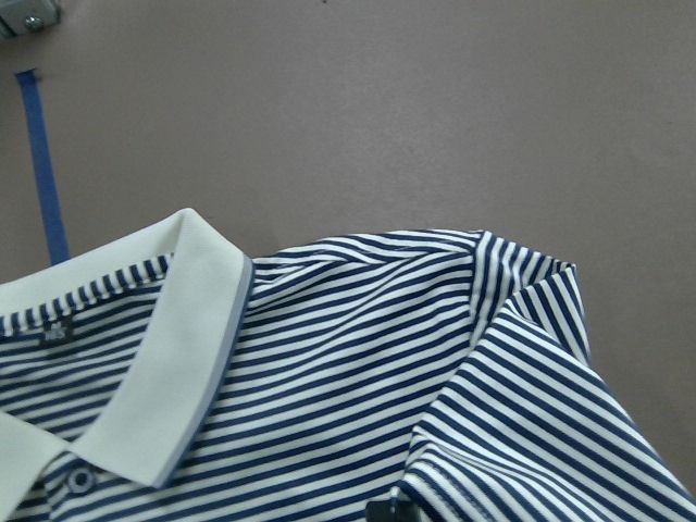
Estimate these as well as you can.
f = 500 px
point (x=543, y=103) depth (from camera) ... 10.9 inches
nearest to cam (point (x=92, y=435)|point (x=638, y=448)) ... point (x=638, y=448)
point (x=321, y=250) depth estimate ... 9.6 inches
